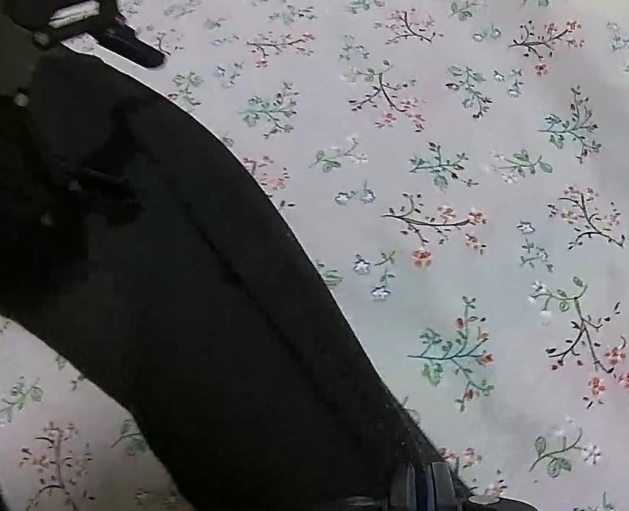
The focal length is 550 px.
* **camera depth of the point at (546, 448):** 0.229 meters.
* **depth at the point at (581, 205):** 0.303 meters.
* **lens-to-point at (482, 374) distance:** 0.255 meters.
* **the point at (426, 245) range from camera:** 0.298 meters.
